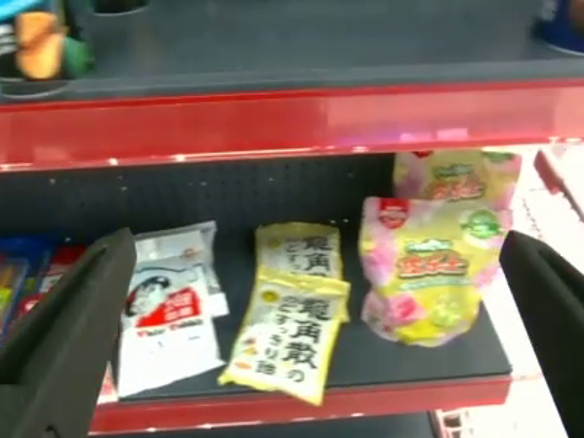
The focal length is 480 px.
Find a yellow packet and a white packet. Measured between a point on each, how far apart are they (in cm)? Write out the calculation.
Yellow packet: pixel (286, 341), depth ≈ 63.1 cm
White packet: pixel (169, 348), depth ≈ 62.6 cm
Difference in the image plane ≈ 15.2 cm
Depth difference = 63.1 − 62.6 = 0.5 cm
Distance = √(difference in the image plane² + depth difference²) = √(15.2² + 0.5²) = 15.2 cm
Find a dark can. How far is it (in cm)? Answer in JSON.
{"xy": [583, 26], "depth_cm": 30.9}
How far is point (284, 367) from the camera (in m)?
0.605
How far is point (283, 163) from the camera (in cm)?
70.6
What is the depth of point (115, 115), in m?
0.297
